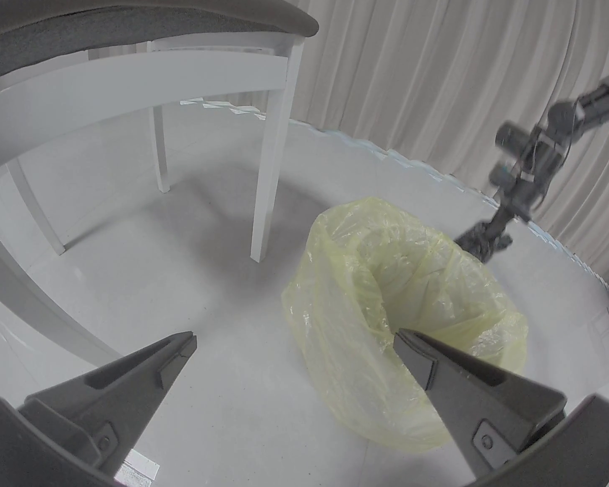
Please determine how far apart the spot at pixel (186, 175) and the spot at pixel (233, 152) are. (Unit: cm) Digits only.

24.8

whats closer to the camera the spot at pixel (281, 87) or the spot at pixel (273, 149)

spot at pixel (281, 87)

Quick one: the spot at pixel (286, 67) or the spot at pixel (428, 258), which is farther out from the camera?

spot at pixel (428, 258)

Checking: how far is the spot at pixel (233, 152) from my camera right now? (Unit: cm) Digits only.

80.3

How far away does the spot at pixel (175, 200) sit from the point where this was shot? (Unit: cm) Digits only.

54.4

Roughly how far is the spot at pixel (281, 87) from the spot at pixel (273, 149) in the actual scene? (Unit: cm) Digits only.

9.2

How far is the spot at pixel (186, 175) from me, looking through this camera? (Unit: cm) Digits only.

63.1

